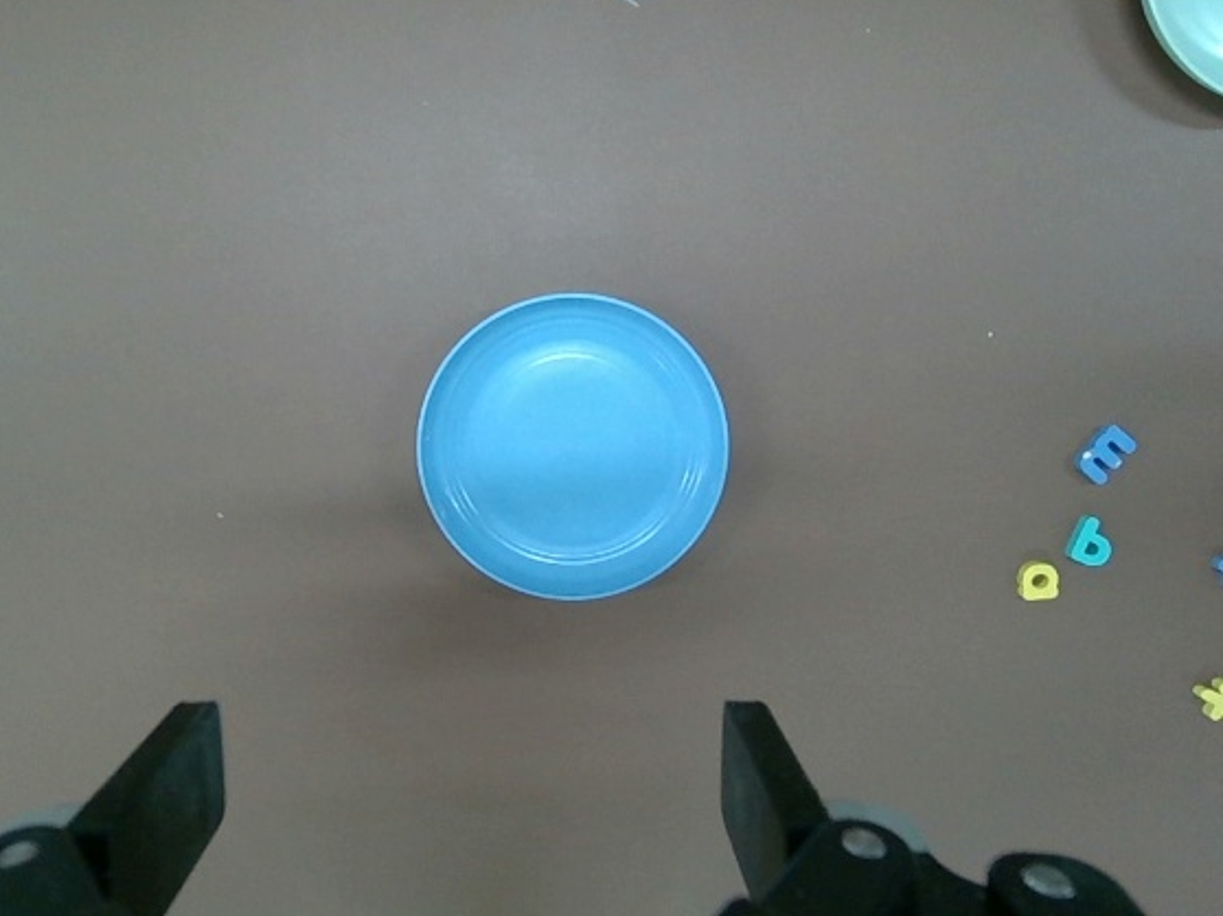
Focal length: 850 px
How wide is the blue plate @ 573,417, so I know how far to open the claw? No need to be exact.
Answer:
20 centimetres
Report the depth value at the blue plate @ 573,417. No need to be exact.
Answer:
56 centimetres
